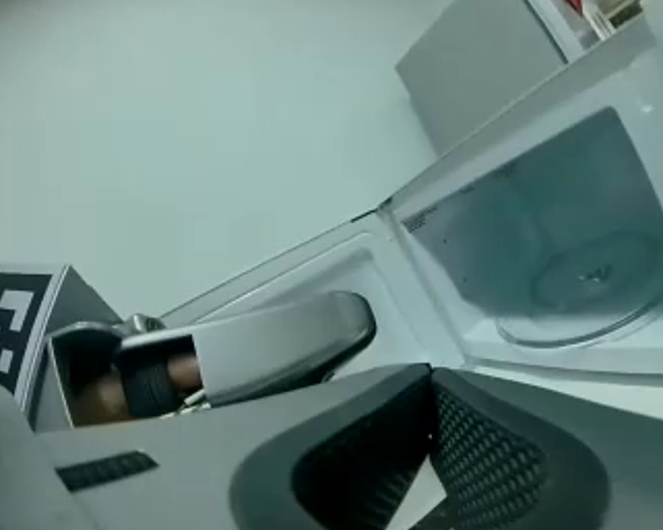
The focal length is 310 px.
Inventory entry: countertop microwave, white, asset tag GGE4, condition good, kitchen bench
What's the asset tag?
GGE4
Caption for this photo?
Gripper near an open microwave
Distance from the spot at [513, 215] to the plate at [589, 281]? In cm, please. Round it.
about 19 centimeters
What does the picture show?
A wrist or gripper camera view of a grey gripper in front of an open white microwave, with a pale wall behind it.
Need to know the nearer one: the spot at [513, 215] or the plate at [589, 281].
the plate at [589, 281]
